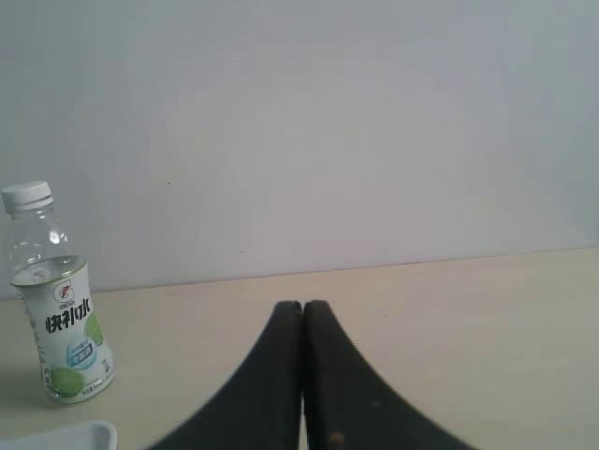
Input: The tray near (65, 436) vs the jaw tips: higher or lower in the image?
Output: lower
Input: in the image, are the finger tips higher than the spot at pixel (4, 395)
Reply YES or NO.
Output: YES
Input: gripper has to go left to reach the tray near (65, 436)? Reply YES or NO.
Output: YES
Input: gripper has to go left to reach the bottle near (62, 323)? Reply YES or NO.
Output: YES
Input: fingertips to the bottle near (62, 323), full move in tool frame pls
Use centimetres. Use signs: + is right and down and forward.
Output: [-22.8, 18.9, 28.7]
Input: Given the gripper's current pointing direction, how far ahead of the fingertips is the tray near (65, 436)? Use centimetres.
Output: 22.7
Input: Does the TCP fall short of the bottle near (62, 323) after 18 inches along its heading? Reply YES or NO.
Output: NO
